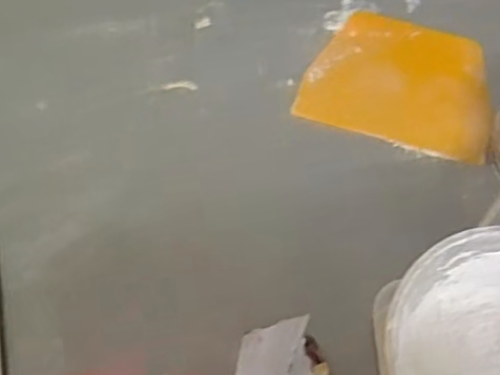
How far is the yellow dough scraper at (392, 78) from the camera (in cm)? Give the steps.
Edges: (302, 75), (493, 129)
Actual size ≈ 19.8 cm
Size in pixels = √((493 − 302)² + (129 − 75)²) = 198 px
Focal length ≈ 690 px
Distance from the camera = focal length × actual size / size in pixels = 690 × 19.8 / 198 = 69.0 cm
